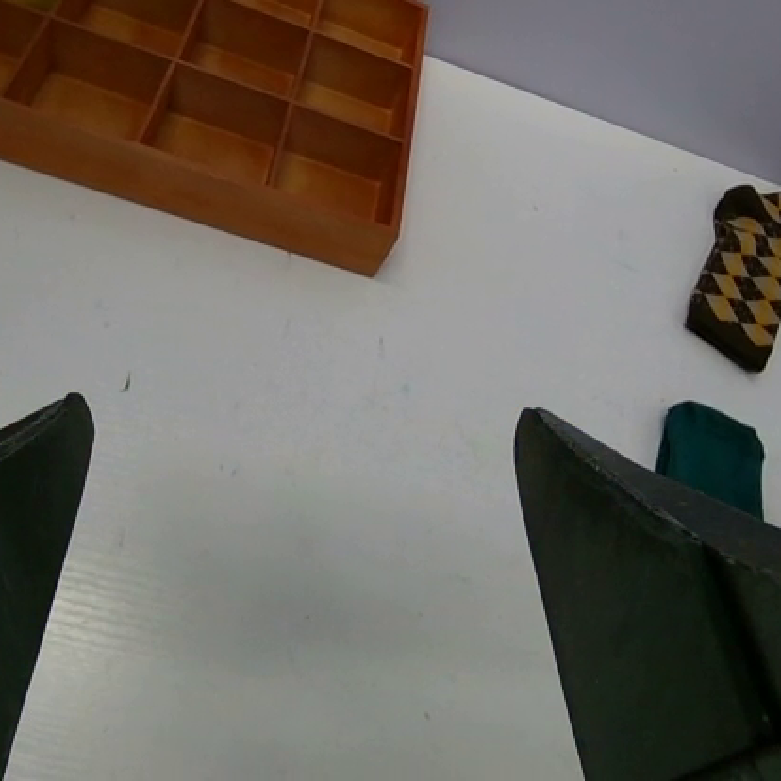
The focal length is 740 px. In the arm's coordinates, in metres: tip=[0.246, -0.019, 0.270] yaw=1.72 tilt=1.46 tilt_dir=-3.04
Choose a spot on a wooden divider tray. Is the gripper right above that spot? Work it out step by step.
Wooden divider tray: at (223, 82)
Going straight down, the gripper lands at: (148, 643)
Error right in the image ≈ -0.005 m (measured parallel to the ground, though from here the point appears right of the landing spot)
Error up in the image ≈ 0.350 m
Image right, in the arm's axes = (cos(yaw), sin(yaw)) = (cos(1.72), sin(1.72)) = (-0.149, 0.989)
Image up, in the arm's axes = (-sin(yaw), cos(yaw)) = (-0.989, -0.149)
Move = error right × image right + error up × image up = -0.005 × (-0.149, 0.989) + 0.350 × (-0.989, -0.149) = (-0.345, -0.057) m
Goal = tip + move = (0.246, -0.019) + (-0.345, -0.057) = (-0.099, -0.076) m
Distance to move = √((-0.345)² + (-0.057)²) = 0.350 m
Lined up (within 0.02 m)? 0.350 ≥ 0.02, so no
